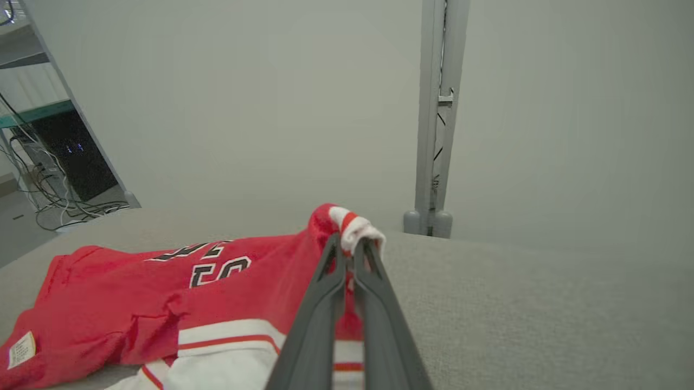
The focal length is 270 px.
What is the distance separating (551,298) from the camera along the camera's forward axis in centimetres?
24.1

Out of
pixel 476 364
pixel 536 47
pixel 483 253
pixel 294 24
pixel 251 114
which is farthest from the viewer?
pixel 251 114

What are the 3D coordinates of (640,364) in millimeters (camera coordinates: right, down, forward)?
(217, 109, 182)

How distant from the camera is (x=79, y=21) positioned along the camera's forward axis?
598 millimetres

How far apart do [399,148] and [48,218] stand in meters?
1.801

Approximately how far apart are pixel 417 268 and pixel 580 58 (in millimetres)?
421

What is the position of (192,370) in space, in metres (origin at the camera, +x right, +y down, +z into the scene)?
(-0.093, 0.093, 0.158)

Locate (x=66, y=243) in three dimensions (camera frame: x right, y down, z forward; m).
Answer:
(-0.442, 0.043, 0.405)

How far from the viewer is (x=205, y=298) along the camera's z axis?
0.592 ft

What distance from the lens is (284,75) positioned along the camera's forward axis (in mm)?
534

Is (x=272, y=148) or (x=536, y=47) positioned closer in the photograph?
(x=536, y=47)

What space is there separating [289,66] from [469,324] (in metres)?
0.534

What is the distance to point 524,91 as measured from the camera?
1.434ft

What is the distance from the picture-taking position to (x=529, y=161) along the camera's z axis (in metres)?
0.493

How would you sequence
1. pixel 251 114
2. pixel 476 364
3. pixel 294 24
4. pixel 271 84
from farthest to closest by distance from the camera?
pixel 251 114, pixel 271 84, pixel 294 24, pixel 476 364

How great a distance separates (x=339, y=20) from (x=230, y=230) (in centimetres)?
39.7

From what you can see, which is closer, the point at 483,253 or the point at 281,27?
the point at 483,253

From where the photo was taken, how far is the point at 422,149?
542 mm

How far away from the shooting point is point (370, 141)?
55.7 cm

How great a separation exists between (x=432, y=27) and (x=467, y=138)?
19.9 cm

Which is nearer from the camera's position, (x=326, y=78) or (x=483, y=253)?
(x=483, y=253)

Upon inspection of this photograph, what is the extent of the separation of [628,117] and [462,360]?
500 mm

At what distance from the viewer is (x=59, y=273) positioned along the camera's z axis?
28.4 centimetres
